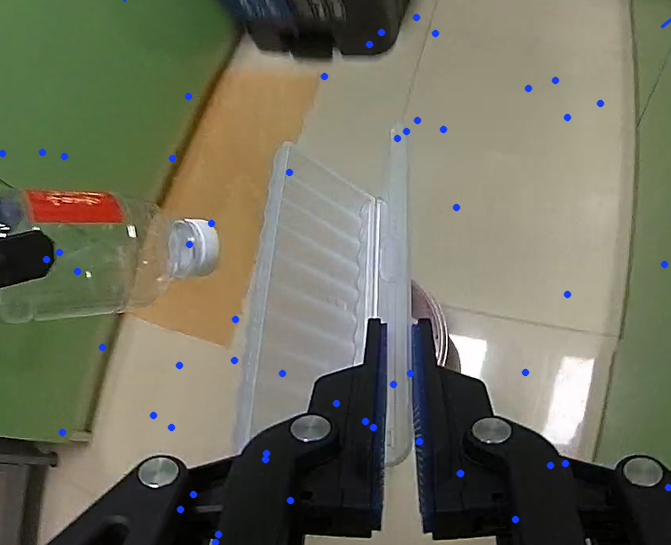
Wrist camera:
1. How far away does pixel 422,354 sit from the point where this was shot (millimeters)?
Approximately 105 mm.
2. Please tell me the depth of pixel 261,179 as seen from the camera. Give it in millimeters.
Around 984 mm.
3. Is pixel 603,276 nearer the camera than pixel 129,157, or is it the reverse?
Closer: pixel 603,276
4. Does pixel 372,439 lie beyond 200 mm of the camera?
No.
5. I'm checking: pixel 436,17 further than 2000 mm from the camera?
No.
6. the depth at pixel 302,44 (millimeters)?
Looks like 1028 mm.
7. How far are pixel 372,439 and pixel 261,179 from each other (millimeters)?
Close to 942 mm.
